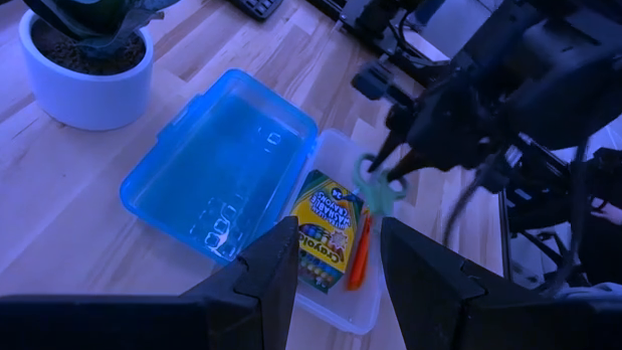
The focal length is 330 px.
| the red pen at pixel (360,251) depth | 378 millimeters |
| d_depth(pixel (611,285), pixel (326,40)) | 601 millimeters |
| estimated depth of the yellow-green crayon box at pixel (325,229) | 335 millimeters |
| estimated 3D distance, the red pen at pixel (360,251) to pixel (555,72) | 256 millimeters |
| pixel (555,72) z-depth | 191 millimeters |
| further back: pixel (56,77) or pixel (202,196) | Pixel (202,196) |
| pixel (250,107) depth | 418 millimeters |
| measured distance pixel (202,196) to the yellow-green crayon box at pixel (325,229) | 130 millimeters |
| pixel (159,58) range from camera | 392 millimeters |
